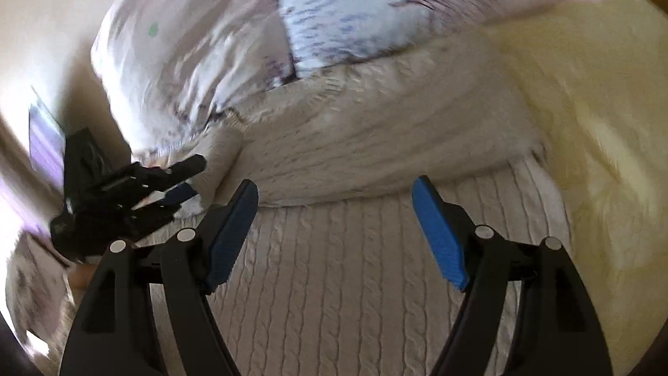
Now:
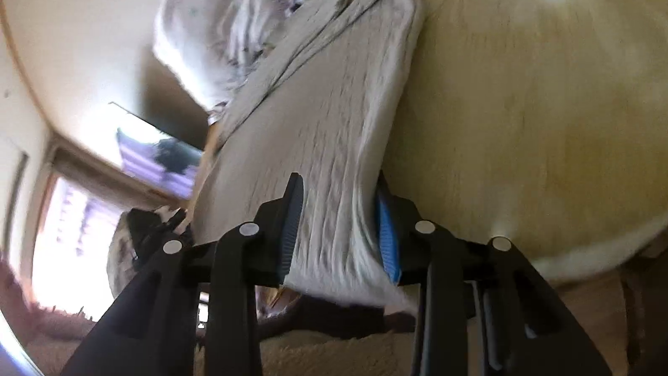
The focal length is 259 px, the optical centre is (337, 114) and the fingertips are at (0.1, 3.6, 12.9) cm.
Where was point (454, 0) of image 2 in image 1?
[592, 217]
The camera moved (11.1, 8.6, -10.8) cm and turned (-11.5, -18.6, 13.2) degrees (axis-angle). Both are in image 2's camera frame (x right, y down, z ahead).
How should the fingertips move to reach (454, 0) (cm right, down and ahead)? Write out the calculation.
Match in image 1: (592, 217)
Lens distortion: too large to triangulate
Depth ≈ 14.7 cm
Right of the camera ≈ 7.8 cm
Down from the camera ≈ -7.6 cm
From the fingertips = (right, down, depth) - fingertips = (7.8, -7.6, 14.7) - (0.1, 3.6, 12.9) = (7.7, -11.2, 1.8) cm
If I closed now, would that point be between the fingertips? no
